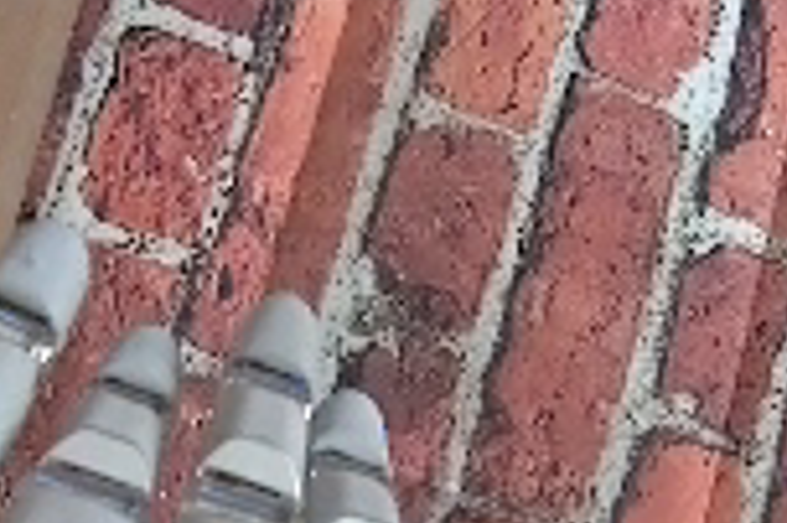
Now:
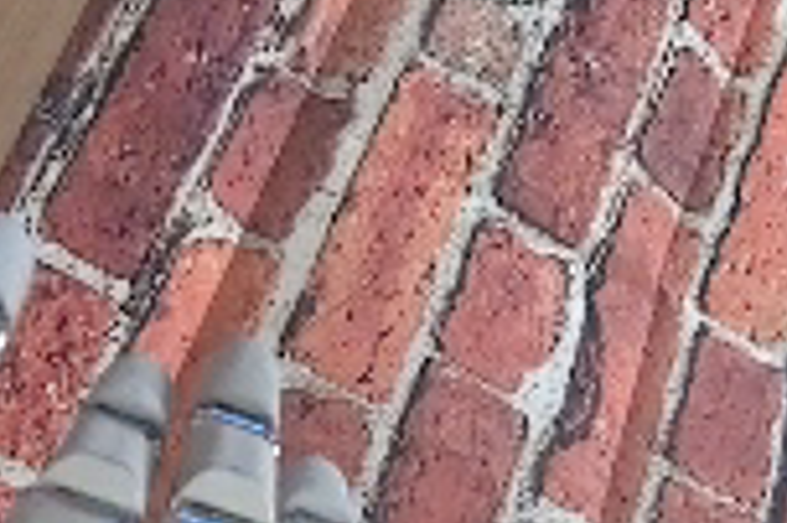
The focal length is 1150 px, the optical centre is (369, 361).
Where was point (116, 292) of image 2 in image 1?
[239, 50]
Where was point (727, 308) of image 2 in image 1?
out of view
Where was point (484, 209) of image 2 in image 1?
out of view
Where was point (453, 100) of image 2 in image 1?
out of view
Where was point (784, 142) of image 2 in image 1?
out of view
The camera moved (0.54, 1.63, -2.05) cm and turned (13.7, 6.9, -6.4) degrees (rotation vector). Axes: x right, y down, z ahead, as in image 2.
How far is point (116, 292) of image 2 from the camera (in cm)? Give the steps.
Match in image 1: (239, 50)
Lens distortion: small, but non-square pixels can throw off triangulation
Depth by eye ≈ 55.2 cm
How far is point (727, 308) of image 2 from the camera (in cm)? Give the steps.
Match in image 1: out of view, so can't triangulate
Depth by eye ≈ 65.1 cm
